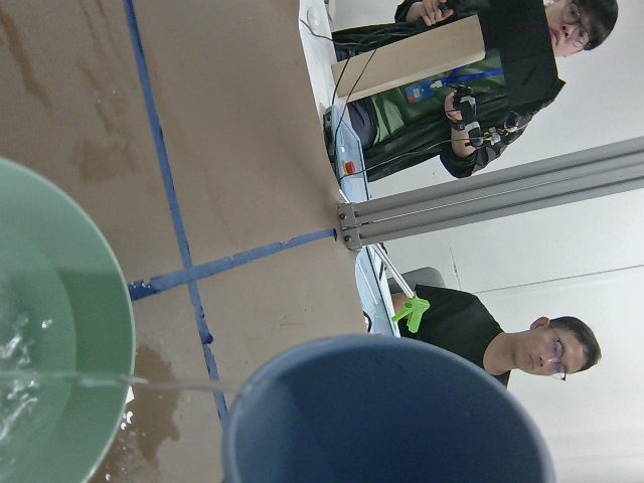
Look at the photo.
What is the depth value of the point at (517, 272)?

It's roughly 244.4 centimeters from the lens.

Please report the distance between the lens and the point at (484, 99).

The point at (484, 99) sits about 148.9 centimeters away.

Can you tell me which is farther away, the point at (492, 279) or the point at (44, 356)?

The point at (492, 279) sits farther back.

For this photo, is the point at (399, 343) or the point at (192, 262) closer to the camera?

the point at (399, 343)

